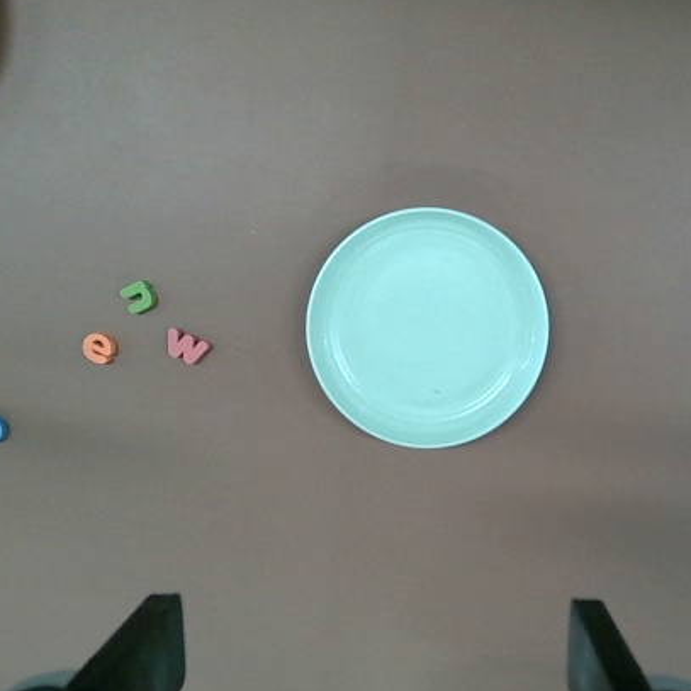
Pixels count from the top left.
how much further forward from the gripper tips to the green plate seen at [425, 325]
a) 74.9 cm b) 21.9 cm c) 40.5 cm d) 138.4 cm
c
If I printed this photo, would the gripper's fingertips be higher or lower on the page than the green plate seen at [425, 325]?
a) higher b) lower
b
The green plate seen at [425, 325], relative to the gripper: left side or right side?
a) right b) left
a
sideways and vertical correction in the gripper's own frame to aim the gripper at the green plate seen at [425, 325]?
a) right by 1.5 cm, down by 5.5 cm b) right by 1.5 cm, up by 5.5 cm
b
